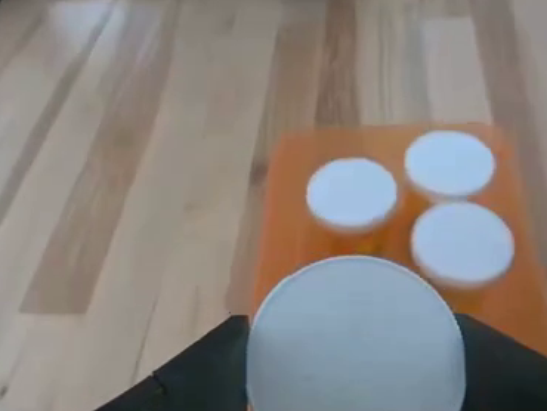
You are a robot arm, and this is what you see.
finger-to-white cap @ (358, 368) gap	1.5 cm.
